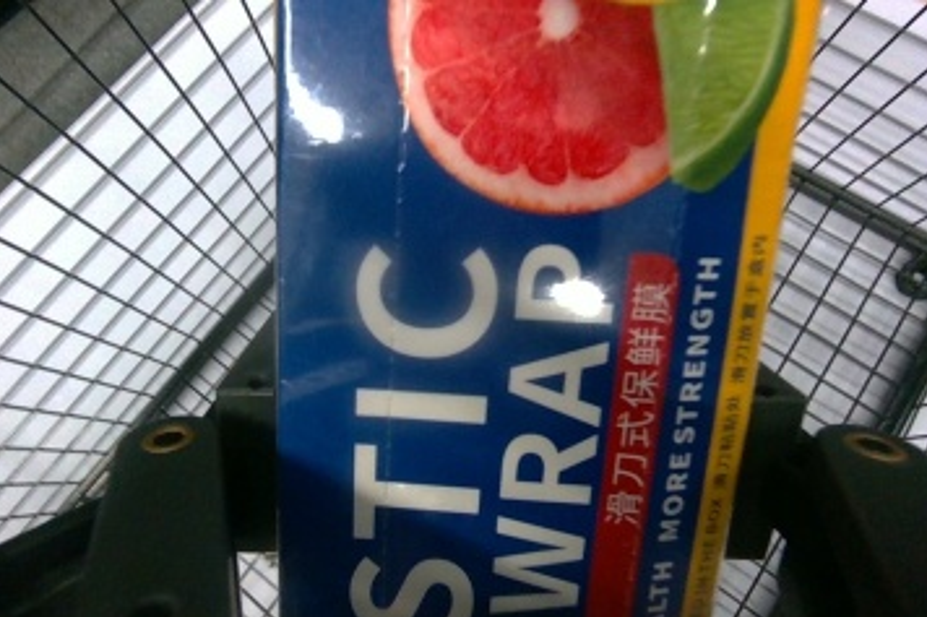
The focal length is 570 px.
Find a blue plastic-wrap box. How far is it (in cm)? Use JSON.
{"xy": [524, 324], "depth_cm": 5.2}
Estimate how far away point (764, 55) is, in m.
0.048
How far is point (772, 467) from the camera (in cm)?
6.2
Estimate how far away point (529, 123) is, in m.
0.049
